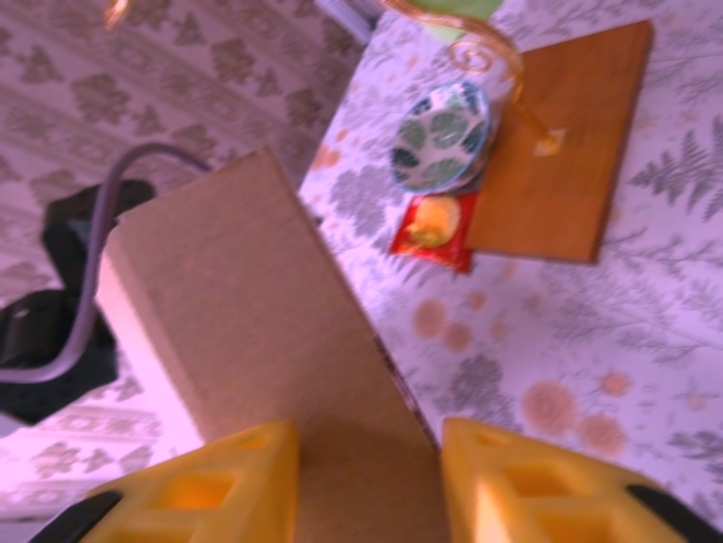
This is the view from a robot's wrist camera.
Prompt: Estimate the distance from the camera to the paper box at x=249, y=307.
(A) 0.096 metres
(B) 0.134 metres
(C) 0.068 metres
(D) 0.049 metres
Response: (A) 0.096 metres

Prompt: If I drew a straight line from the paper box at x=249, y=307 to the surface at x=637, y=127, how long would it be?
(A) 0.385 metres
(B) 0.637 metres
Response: (A) 0.385 metres

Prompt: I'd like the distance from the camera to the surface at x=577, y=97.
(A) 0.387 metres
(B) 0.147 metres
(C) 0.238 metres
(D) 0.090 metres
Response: (A) 0.387 metres

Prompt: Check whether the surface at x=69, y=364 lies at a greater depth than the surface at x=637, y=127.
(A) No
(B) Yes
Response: (A) No

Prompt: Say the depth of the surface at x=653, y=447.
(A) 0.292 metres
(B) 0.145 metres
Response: (A) 0.292 metres

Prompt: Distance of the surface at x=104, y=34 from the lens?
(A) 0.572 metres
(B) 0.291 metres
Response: (A) 0.572 metres

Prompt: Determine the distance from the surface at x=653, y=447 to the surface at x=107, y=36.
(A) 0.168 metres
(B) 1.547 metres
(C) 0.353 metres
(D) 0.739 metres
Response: (D) 0.739 metres

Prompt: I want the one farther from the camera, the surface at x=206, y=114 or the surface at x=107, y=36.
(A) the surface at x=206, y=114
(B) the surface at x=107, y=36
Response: (A) the surface at x=206, y=114

